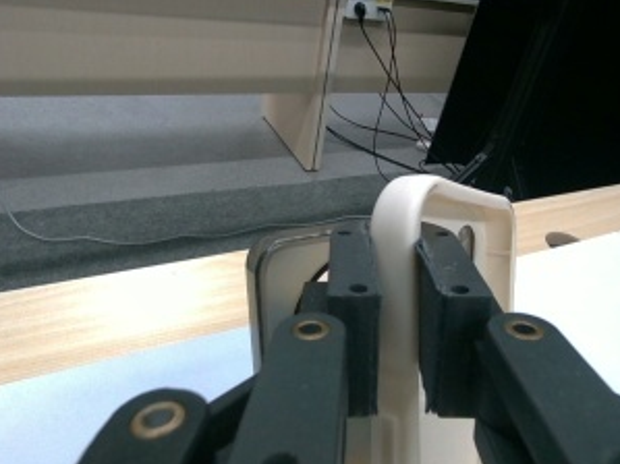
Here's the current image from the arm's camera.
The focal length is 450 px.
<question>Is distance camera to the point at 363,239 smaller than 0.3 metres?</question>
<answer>yep</answer>
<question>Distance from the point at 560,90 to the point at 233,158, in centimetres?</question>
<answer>119.6 centimetres</answer>
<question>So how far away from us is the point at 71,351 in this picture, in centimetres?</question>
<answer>29.5 centimetres</answer>
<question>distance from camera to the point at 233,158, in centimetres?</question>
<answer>183.2 centimetres</answer>
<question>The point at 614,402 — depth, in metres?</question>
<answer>0.052 metres</answer>
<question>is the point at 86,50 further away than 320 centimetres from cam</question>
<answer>nope</answer>
